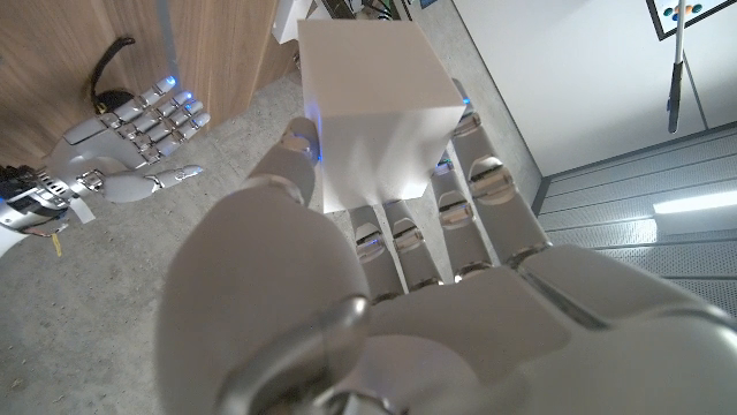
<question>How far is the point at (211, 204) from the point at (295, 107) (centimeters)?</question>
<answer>Somewhere around 49.0 centimeters.</answer>
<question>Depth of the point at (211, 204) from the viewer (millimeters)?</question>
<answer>841 millimeters, roughly.</answer>
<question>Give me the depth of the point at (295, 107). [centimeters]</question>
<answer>Somewhere near 106.1 centimeters.</answer>
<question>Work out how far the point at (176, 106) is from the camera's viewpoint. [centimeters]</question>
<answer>Approximately 42.4 centimeters.</answer>
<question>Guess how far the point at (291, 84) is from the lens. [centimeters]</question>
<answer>About 106.8 centimeters from the camera.</answer>
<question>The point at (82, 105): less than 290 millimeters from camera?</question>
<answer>No.</answer>
